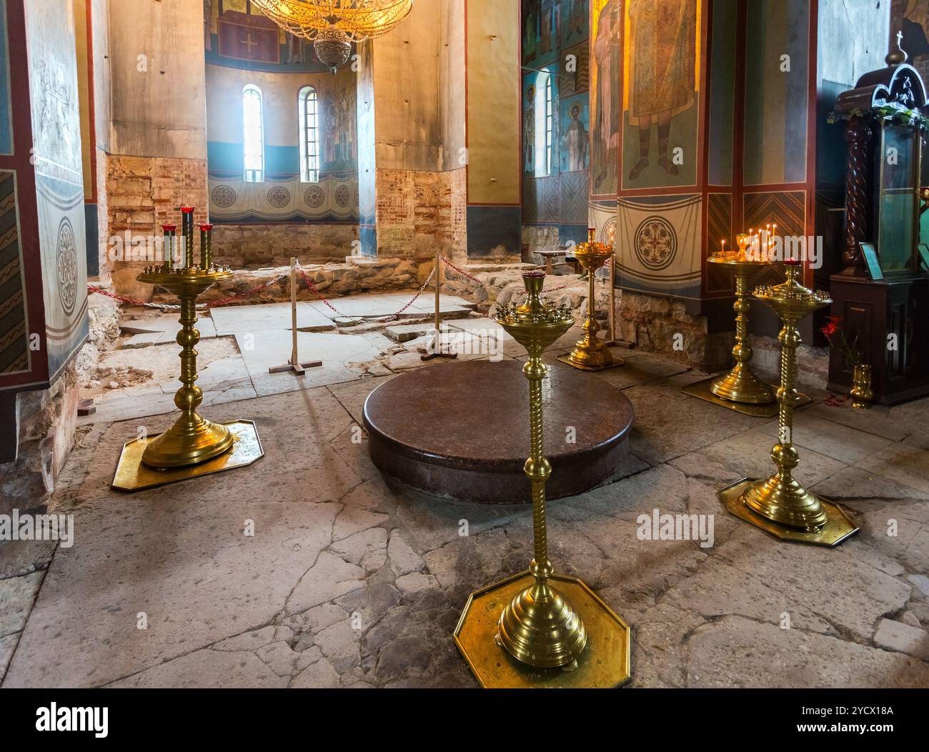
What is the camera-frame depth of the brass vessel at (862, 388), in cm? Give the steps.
Edges: (861, 363), (861, 408)
True size parallel to the image plane ≈ 35.5 cm
Size in pixels = 408 − 363 = 45 px
Focal length ≈ 580 px
Distance from the camera = focal length × true size / size in pixels = 580 × 35.5 / 45 = 457.6 cm
